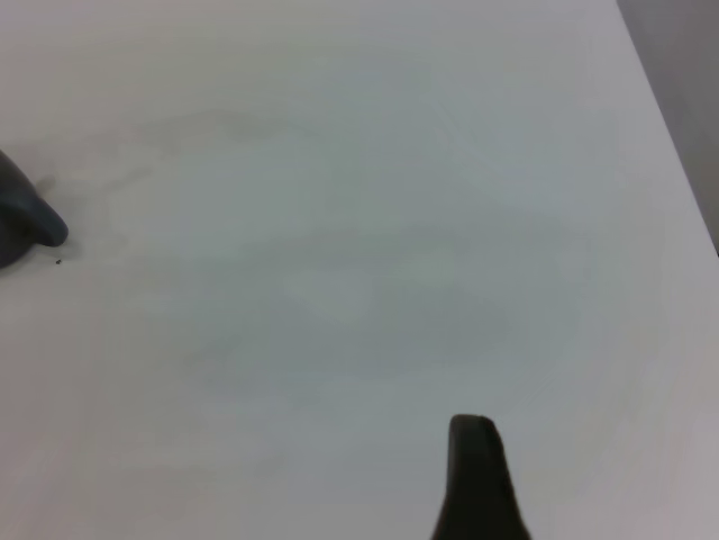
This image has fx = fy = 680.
Pick the farther one: the spot at (215, 360) or the spot at (158, 101).
[1] the spot at (158, 101) [2] the spot at (215, 360)
Answer: 1
which one closer to camera, the spot at (698, 182) or the spot at (562, 410)?
[1] the spot at (698, 182) [2] the spot at (562, 410)
Answer: 2
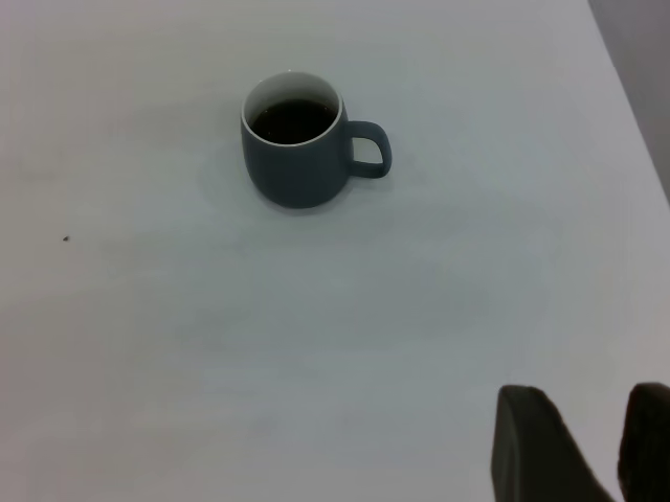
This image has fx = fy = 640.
which one closer to camera, the spot at (202, 324) or the spot at (271, 56)?
[1] the spot at (202, 324) [2] the spot at (271, 56)
Answer: 1
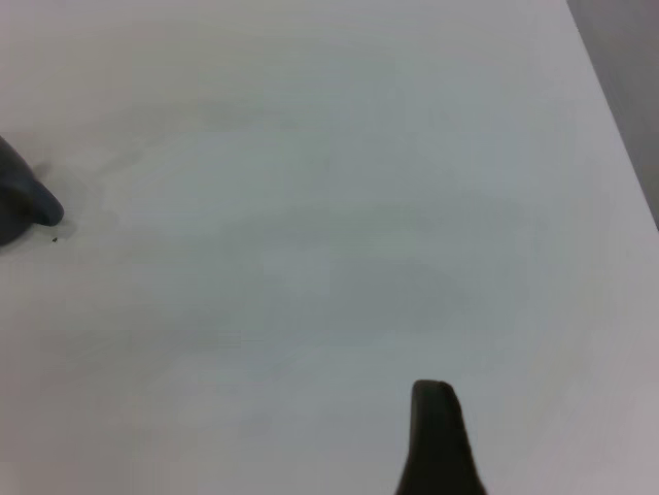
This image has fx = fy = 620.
which one closer to camera, the spot at (110, 19) or the spot at (74, 192)?
[1] the spot at (110, 19) [2] the spot at (74, 192)
Answer: 2
